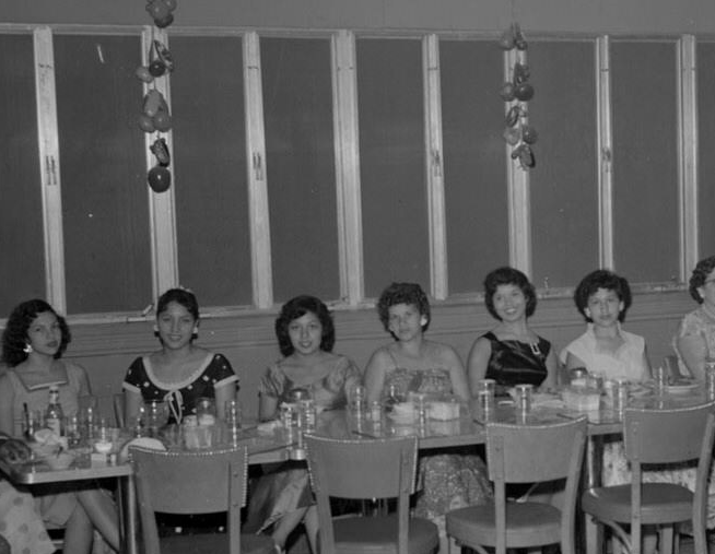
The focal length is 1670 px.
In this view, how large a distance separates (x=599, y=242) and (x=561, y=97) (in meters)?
0.90

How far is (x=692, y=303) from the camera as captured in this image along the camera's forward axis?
1015 centimetres

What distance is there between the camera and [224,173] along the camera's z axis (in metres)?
9.16

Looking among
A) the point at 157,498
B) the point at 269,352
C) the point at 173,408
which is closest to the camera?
the point at 157,498

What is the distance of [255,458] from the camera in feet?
22.1

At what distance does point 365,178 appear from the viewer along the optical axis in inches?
374

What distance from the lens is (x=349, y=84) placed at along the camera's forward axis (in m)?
9.39

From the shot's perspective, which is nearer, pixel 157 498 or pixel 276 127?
pixel 157 498

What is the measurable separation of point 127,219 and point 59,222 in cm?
36

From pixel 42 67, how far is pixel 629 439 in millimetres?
3728

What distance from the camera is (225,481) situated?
20.6 ft

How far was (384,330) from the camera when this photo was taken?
31.0ft

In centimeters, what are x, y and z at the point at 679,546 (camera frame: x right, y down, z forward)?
(164, 138, 840)

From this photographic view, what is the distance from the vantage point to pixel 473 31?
9623mm

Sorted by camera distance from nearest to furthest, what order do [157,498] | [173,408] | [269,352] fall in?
1. [157,498]
2. [173,408]
3. [269,352]

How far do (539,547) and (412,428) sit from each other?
753 millimetres

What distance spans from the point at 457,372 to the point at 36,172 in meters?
2.46

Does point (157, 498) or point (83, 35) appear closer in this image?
point (157, 498)

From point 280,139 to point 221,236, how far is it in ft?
2.08

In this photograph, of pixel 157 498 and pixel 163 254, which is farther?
pixel 163 254

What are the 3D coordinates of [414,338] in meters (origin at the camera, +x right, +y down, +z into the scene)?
(0.28, 0.29, 8.02)

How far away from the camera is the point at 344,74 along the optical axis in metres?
9.38

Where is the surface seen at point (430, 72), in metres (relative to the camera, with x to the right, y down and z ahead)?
(0.42, -1.17, 9.58)
